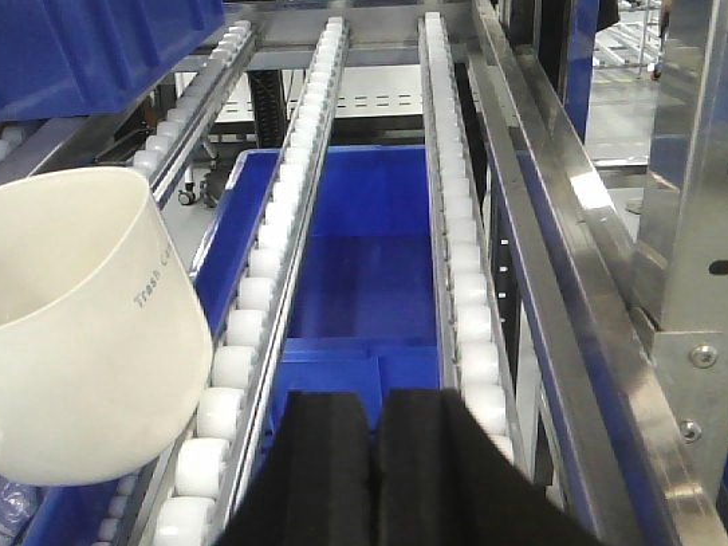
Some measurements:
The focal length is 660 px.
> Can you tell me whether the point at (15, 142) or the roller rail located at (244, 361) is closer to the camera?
the roller rail located at (244, 361)
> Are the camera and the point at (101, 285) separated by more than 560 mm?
no
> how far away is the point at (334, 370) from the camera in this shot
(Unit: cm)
73.6 cm
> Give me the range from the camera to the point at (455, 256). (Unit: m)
0.464 m
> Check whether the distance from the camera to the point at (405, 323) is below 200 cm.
yes
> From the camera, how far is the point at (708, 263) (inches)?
12.1 in
